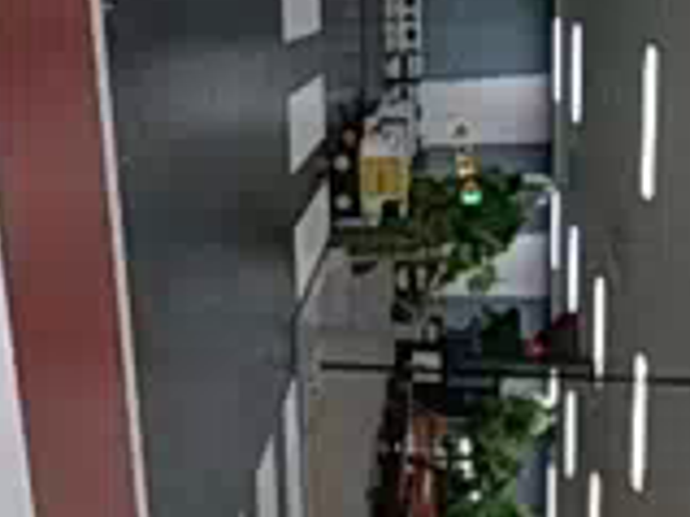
Where along the depth axis is the spot at pixel (x=466, y=184), counting from the camera (cm)? Roughly is fine. Format: JSON
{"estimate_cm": 975}
Where along the depth axis is the spot at pixel (x=292, y=345), counting from the camera (cm)? Roughly is fine. Format: JSON
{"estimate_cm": 677}
Where along the depth axis is the spot at pixel (x=331, y=210), counting from the camera (cm)? Roughly is fine. Format: JSON
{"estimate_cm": 906}
Where along the depth axis is the spot at pixel (x=149, y=141), counting from the camera (cm)? Roughly is fine. Format: JSON
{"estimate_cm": 367}
Where along the depth axis is the spot at pixel (x=479, y=249), counting from the camera (cm)? Roughly is fine. Format: JSON
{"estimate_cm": 952}
Where along the depth axis is the spot at pixel (x=405, y=62), counting from the camera (cm)? Roughly is fine. Format: JSON
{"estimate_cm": 1519}
Would the spot at pixel (x=336, y=493) be more than 2000 cm from the camera in this shot? Format: JSON
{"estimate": false}
